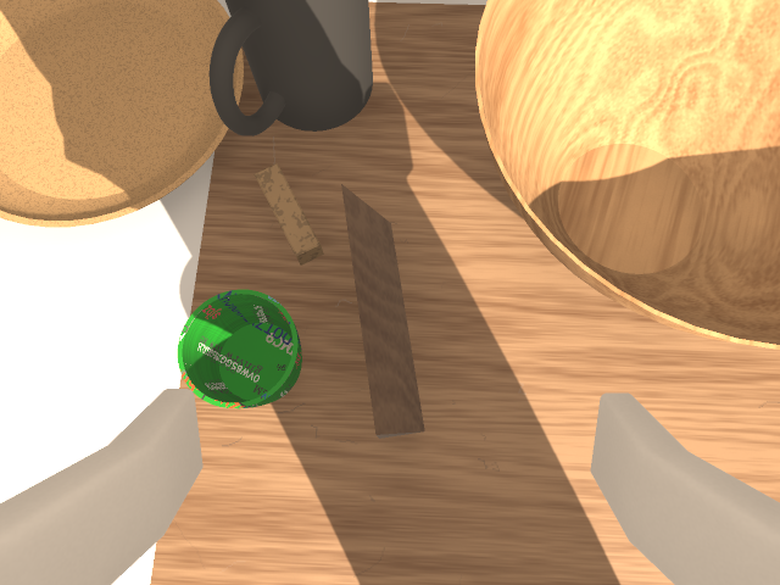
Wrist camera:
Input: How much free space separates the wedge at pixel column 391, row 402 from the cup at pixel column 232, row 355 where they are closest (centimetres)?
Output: Around 3 cm
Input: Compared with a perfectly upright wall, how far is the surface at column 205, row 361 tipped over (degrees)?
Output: Around 8°
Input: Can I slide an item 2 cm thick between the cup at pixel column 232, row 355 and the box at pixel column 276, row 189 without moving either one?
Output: Yes
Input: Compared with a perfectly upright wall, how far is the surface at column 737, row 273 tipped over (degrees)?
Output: Around 34°
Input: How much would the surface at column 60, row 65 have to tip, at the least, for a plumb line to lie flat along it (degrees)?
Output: Around 90°
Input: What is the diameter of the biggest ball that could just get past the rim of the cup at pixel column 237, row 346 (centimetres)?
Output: Around 5 cm
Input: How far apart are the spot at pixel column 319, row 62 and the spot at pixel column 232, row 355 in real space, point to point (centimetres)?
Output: Around 15 cm
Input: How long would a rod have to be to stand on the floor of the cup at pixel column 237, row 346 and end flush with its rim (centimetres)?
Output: Around 4 cm
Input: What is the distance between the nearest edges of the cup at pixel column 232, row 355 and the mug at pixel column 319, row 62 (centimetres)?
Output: Around 8 cm
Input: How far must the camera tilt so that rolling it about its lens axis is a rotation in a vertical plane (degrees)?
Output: Around 73°
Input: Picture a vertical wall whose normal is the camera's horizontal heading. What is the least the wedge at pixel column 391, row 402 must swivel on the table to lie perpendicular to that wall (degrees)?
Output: Around 7°
